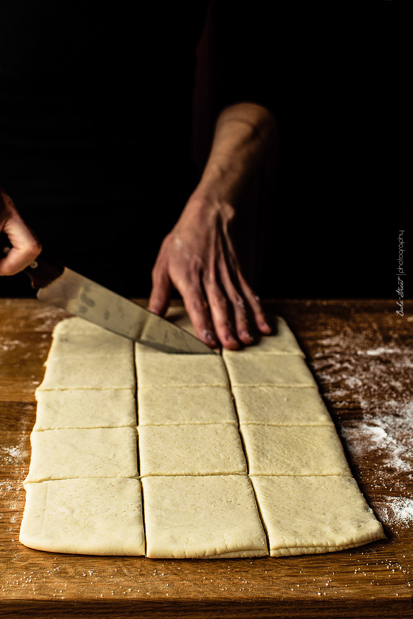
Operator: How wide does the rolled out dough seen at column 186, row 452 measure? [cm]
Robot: Close to 30.4 cm.
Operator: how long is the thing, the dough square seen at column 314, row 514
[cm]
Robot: It's about 10.9 cm long.
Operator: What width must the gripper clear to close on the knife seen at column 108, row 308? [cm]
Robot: It measures about 3.7 cm.
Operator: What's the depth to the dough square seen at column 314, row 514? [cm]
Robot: Maybe 72.5 cm.
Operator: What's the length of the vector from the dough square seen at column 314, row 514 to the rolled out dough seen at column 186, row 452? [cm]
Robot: roughly 13.1 cm
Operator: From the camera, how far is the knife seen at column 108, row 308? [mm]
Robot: It's roughly 885 mm from the lens.
